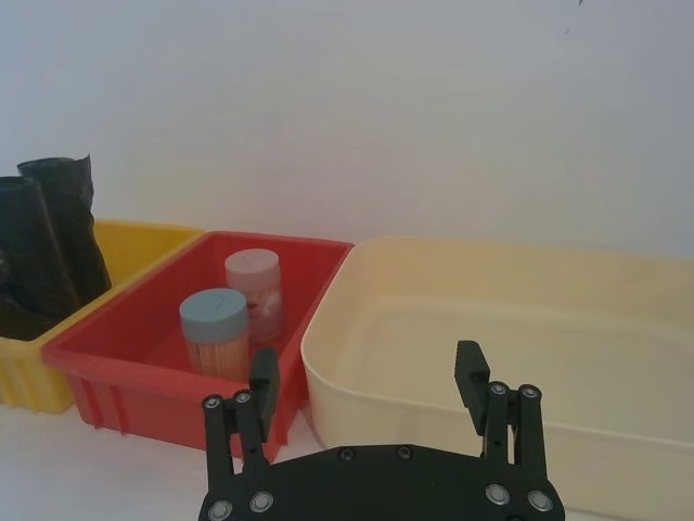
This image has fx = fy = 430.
deeper object, the spot at pixel [576, 106] vs the spot at pixel [563, 407] = the spot at pixel [576, 106]
Euclidean distance the spot at pixel [563, 407] to the spot at pixel [185, 211] = 50cm
the spot at pixel [579, 443] z distance from camera = 22cm
